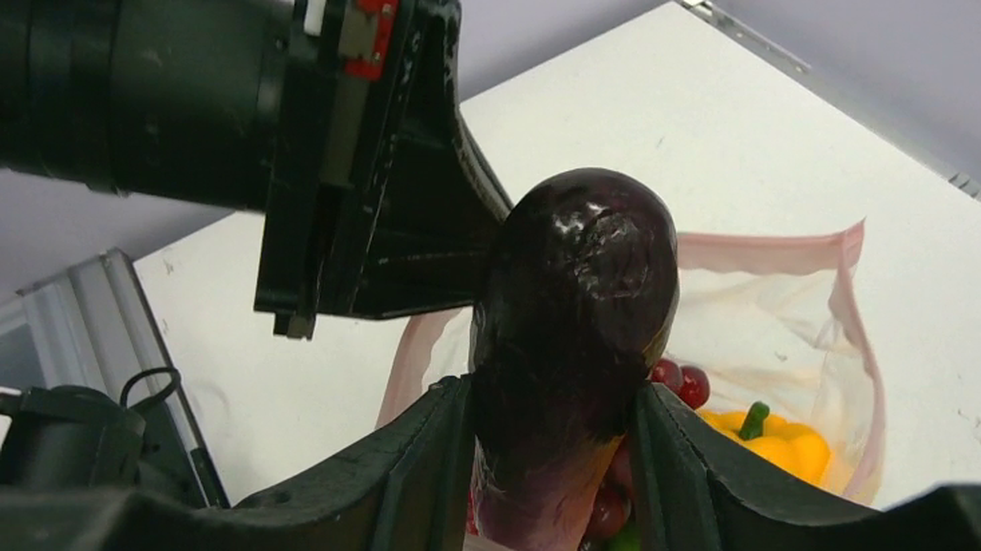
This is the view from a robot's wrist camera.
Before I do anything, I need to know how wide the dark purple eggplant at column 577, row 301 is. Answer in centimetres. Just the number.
4.0
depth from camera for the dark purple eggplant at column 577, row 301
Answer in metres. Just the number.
0.115
